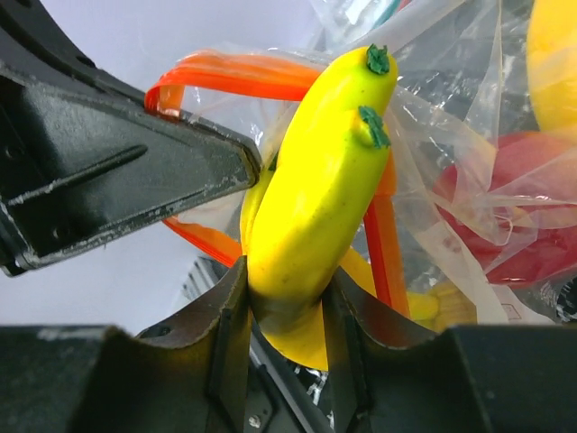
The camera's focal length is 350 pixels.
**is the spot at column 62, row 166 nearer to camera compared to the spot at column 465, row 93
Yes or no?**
Yes

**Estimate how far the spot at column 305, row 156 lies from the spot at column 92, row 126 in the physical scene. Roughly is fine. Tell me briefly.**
That's roughly 7cm.

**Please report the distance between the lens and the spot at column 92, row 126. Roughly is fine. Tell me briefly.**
11cm, roughly.

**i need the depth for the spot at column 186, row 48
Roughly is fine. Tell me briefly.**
61cm or so.

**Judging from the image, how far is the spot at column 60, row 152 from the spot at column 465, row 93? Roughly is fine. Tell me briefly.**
My estimate is 39cm.

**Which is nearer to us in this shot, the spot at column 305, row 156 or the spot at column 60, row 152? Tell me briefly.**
The spot at column 305, row 156 is the nearer one.

